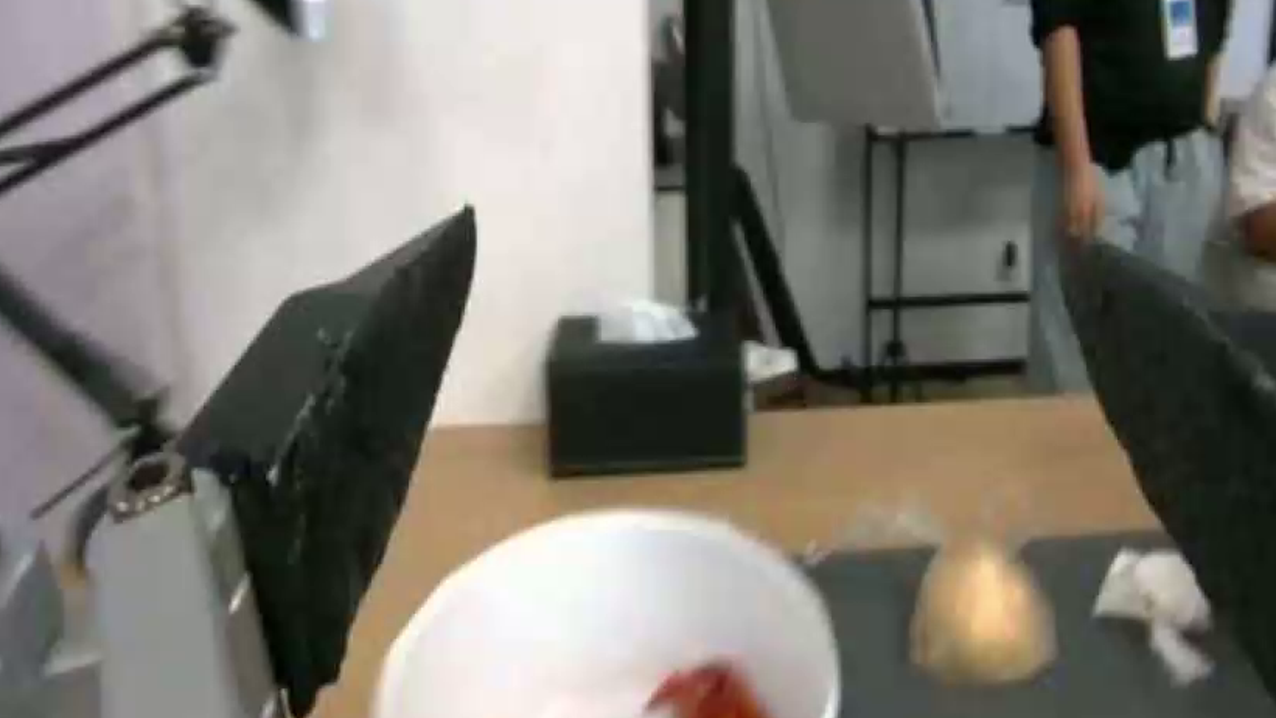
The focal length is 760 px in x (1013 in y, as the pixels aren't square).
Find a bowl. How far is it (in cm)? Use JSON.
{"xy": [582, 627], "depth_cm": 49.0}
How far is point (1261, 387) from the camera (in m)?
0.087
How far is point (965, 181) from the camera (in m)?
2.872
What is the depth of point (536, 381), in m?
0.870
